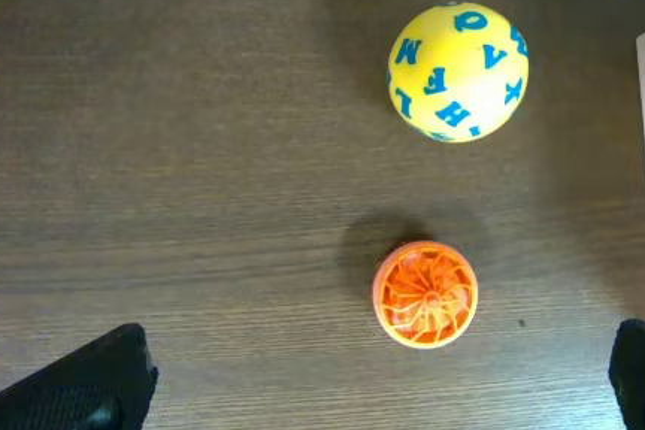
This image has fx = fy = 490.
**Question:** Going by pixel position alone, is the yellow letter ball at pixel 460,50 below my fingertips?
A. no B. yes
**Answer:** A

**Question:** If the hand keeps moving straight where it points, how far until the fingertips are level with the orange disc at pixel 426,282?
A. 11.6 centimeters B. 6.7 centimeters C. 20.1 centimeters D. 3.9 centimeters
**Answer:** A

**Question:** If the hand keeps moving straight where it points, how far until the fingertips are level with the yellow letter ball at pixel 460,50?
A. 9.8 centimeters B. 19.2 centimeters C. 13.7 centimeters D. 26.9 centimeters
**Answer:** C

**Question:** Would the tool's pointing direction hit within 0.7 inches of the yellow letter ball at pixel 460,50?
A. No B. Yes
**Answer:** A

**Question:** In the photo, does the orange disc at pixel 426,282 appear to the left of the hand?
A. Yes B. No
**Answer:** B

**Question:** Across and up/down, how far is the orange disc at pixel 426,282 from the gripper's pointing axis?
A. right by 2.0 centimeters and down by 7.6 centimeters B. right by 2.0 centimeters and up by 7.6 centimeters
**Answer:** A

